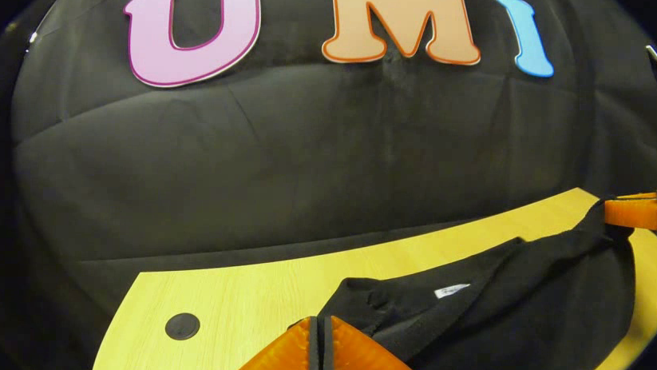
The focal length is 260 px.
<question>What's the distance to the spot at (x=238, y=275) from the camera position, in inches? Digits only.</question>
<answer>13.6</answer>
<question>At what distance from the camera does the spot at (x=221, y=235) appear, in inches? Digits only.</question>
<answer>16.2</answer>
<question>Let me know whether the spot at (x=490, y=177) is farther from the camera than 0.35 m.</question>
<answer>yep</answer>
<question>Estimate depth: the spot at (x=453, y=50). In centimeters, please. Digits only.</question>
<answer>37.9</answer>
